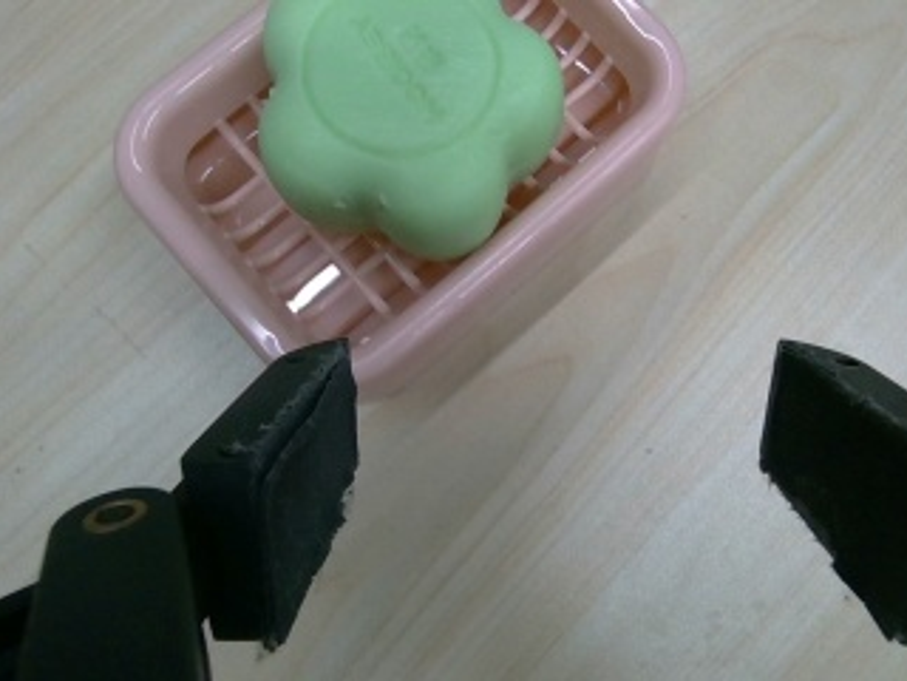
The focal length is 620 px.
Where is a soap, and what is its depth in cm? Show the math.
Position in the image: (412, 112)
Edge pixels: (259, 130), (556, 130)
Span in pixels = 556 − 259 = 297 px
Physical span ≈ 6.1 cm
Depth = focal length × physical span ÷ span in pixels = 620 × 6.1 ÷ 297 = 12.7 cm
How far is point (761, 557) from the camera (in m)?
0.163
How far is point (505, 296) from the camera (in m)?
0.165
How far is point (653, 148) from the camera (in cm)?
14.6
